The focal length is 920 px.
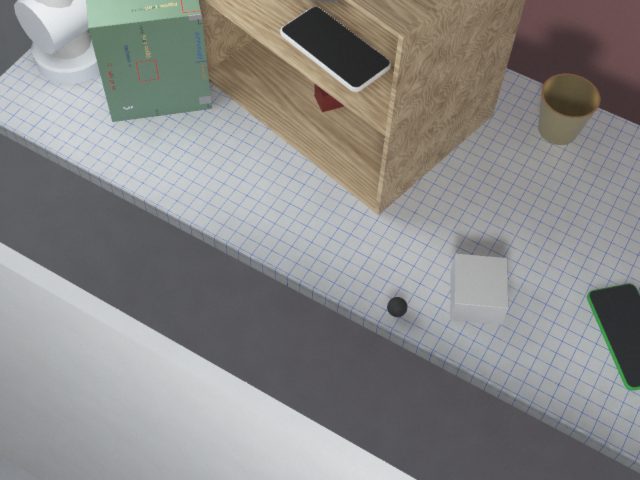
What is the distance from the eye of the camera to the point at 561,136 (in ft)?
4.709

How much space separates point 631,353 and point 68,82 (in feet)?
3.139

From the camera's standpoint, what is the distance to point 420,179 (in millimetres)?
1417

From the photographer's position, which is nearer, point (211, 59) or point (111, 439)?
point (111, 439)

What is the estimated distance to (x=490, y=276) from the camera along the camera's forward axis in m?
1.269

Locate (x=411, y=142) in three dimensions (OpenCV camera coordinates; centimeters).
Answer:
(12.8, -13.7, 129.4)

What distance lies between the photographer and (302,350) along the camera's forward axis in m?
2.261

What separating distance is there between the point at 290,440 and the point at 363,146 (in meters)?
0.635

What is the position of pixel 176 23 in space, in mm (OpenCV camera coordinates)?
(-204, -308, 1313)

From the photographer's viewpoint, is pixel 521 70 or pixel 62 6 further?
pixel 521 70

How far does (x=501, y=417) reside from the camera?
2181mm

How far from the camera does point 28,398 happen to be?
1451 millimetres

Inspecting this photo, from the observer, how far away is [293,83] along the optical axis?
1.506 meters

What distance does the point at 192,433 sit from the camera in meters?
1.090

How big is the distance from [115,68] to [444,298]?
0.588m

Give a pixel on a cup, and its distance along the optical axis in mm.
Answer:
(568,102), 1467 mm

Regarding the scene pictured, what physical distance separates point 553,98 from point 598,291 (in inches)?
13.21

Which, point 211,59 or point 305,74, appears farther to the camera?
point 211,59
